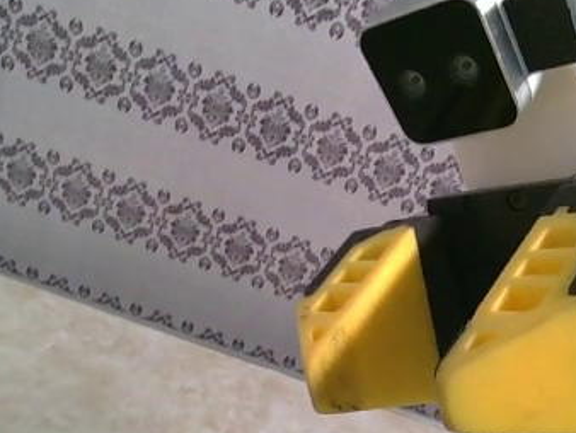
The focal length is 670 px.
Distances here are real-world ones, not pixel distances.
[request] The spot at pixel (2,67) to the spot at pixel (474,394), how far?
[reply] 68.0 centimetres
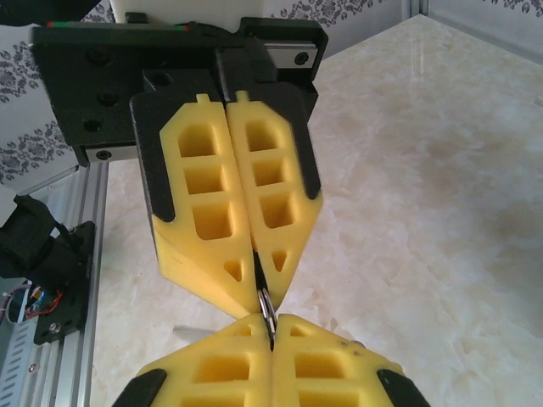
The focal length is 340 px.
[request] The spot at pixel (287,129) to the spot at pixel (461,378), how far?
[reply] 27.9 centimetres
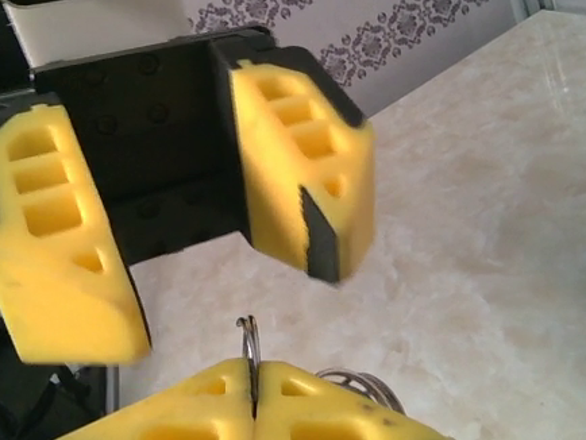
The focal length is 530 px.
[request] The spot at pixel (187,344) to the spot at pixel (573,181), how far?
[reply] 39.8 centimetres
